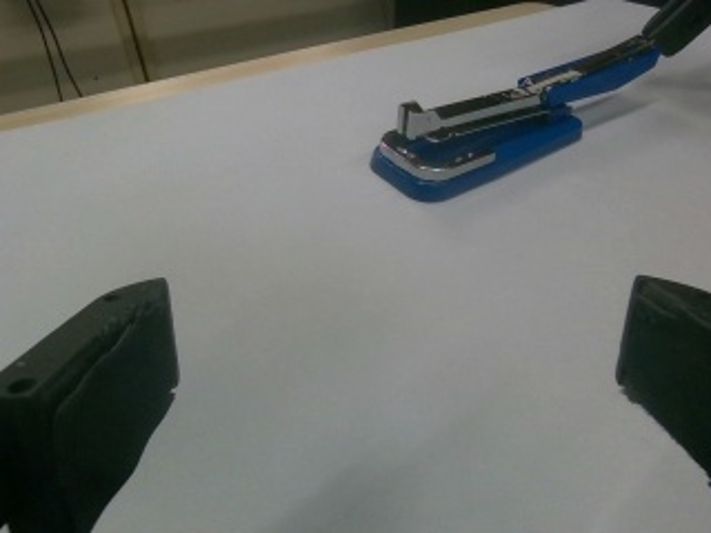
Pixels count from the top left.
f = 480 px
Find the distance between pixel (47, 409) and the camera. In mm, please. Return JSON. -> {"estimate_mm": 57}
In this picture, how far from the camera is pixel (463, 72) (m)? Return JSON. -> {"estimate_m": 0.394}
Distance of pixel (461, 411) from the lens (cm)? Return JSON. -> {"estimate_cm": 15.9}
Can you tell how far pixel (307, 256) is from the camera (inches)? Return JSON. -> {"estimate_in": 8.6}
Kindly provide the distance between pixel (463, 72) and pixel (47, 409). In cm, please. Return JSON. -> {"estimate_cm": 40.0}
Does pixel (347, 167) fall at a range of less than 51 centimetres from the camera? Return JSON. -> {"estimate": true}
